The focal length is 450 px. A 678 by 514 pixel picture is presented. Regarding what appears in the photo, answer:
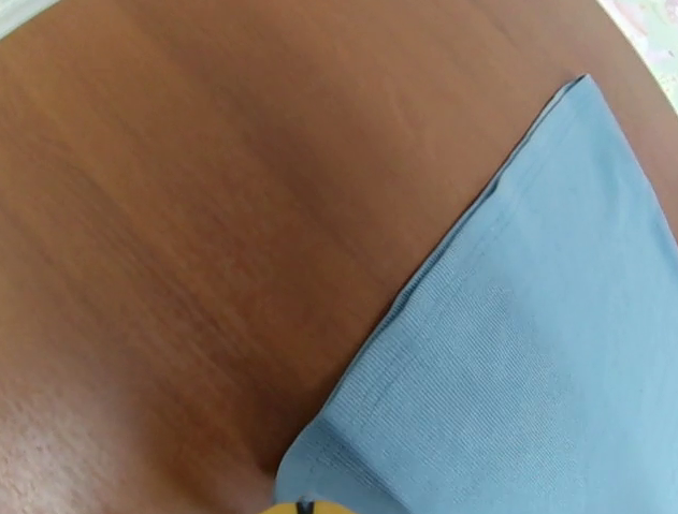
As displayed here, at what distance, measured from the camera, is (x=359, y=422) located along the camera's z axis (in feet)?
0.530

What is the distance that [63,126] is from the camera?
0.471 ft

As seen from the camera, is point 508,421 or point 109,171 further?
point 508,421

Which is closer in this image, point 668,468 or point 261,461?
point 261,461

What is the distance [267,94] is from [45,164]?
9.4 centimetres

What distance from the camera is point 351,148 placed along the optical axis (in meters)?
0.189

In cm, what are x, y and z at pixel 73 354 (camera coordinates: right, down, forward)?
(-8.8, 3.1, 12.9)

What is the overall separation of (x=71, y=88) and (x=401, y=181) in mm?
146

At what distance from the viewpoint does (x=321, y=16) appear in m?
0.203

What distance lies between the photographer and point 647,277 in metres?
0.269

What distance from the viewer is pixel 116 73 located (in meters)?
0.156

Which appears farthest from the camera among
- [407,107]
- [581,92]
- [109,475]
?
[581,92]

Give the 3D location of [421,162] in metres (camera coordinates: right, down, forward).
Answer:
(0.038, -0.043, 0.202)

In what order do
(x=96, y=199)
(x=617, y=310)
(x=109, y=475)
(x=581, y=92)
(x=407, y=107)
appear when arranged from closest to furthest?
(x=109, y=475)
(x=96, y=199)
(x=407, y=107)
(x=617, y=310)
(x=581, y=92)

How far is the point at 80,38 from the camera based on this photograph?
153 millimetres

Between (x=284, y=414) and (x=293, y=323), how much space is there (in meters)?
0.033

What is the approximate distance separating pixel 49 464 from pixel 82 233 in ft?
0.267

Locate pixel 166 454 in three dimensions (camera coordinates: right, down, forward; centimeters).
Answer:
(-5.8, 6.5, 13.3)

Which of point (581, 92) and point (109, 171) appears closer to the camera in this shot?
point (109, 171)

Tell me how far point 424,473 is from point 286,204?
12.1 centimetres

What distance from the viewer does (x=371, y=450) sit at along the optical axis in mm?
161

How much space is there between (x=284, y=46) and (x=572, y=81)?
0.226m

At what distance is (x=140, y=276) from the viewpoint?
0.144m
